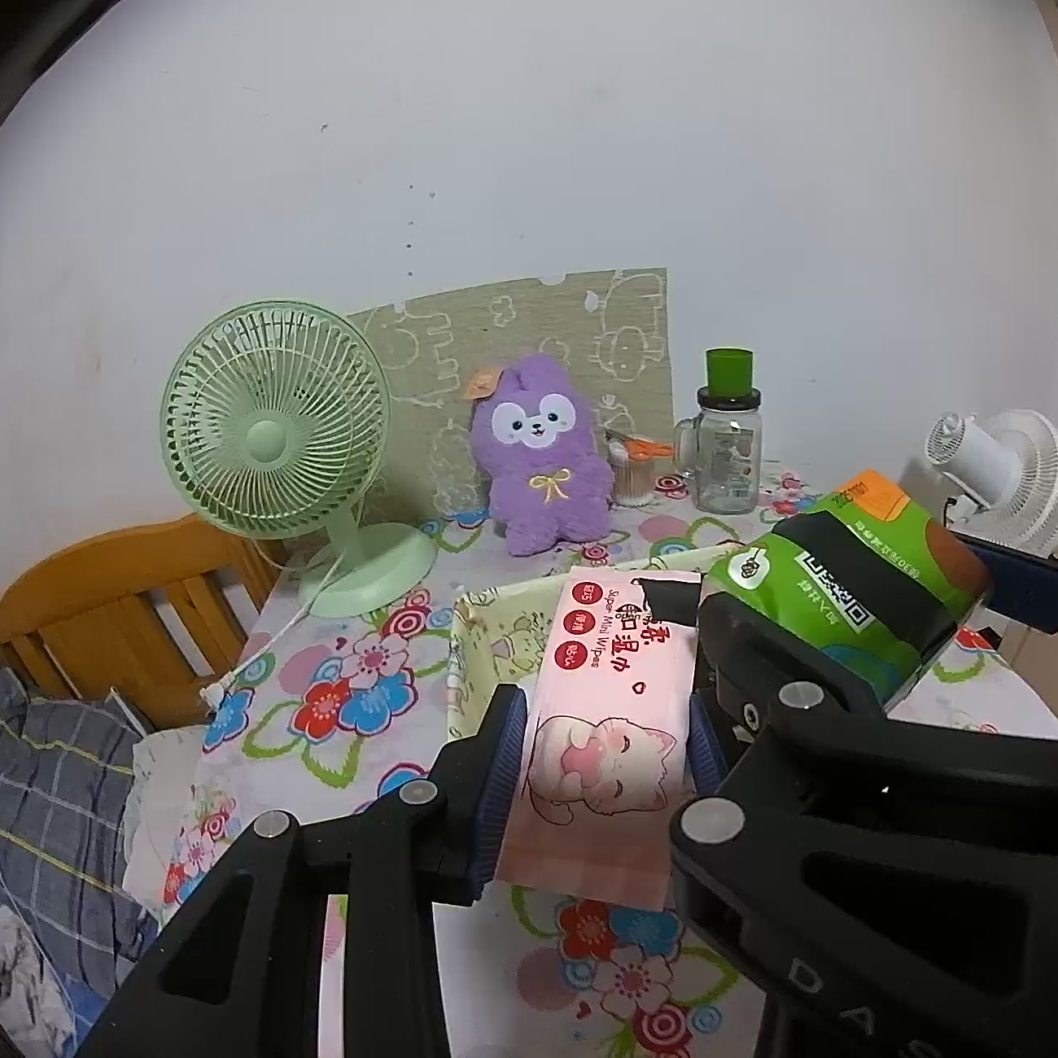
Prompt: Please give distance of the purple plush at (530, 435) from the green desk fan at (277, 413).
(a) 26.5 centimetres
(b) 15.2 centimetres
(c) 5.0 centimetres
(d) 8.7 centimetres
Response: (a)

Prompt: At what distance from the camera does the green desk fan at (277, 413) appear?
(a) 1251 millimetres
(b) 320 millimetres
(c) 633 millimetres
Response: (b)

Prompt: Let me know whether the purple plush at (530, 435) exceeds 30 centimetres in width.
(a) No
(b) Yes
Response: (a)

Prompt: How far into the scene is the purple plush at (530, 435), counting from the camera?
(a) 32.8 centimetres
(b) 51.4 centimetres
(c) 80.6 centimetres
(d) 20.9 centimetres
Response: (b)

